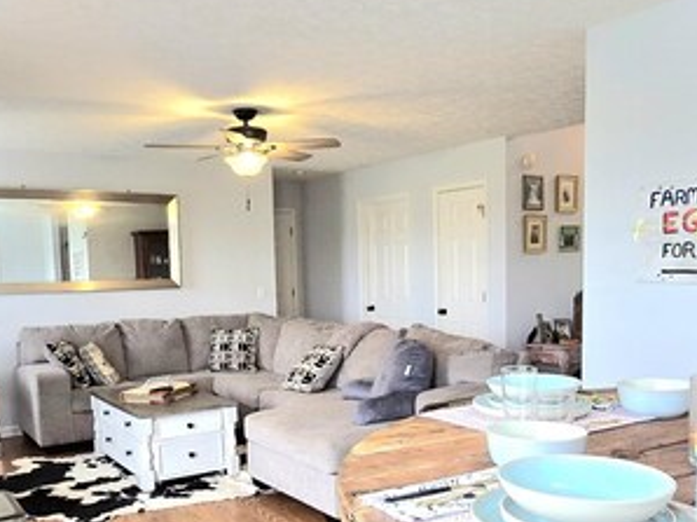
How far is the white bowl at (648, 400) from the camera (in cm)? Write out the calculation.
Edge pixels: (617, 397), (689, 397)
True size ≈ 17.1 cm
Size in pixels = 689 - 617 = 72 px
Focal length ≈ 760 px
Depth = focal length × true size / size in pixels = 760 × 17.1 / 72 = 180.5 cm
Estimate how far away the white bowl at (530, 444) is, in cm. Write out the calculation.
Edge pixels: (486, 448), (588, 432)
True size ≈ 18.4 cm
Size in pixels = √((588 - 486)² + (448 - 432)²) = 103 px
Depth = focal length × true size / size in pixels = 760 × 18.4 / 103 = 135.8 cm
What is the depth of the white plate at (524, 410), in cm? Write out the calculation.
Edge pixels: (473, 405), (590, 408)
True size ≈ 28.6 cm
Size in pixels = √((590 - 473)² + (408 - 405)²) = 117 px
Depth = focal length × true size / size in pixels = 760 × 28.6 / 117 = 185.8 cm
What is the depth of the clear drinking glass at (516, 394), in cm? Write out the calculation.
Edge pixels: (518, 364), (518, 419)
True size ≈ 12.8 cm
Size in pixels = 419 - 364 = 55 px
Depth = focal length × true size / size in pixels = 760 × 12.8 / 55 = 176.9 cm
